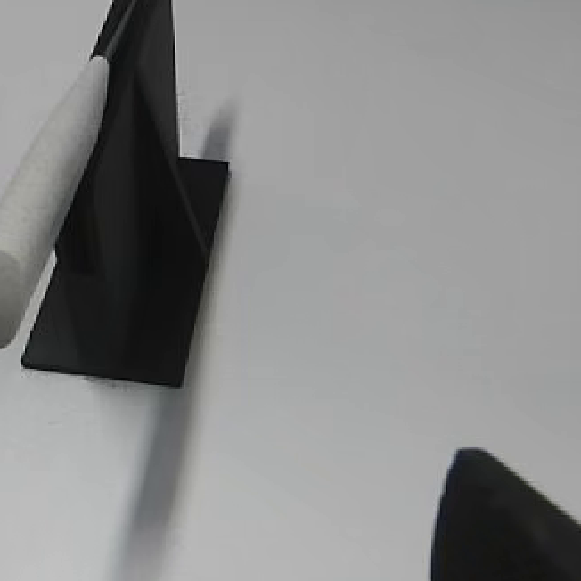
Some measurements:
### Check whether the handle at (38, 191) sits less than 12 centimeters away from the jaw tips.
nope

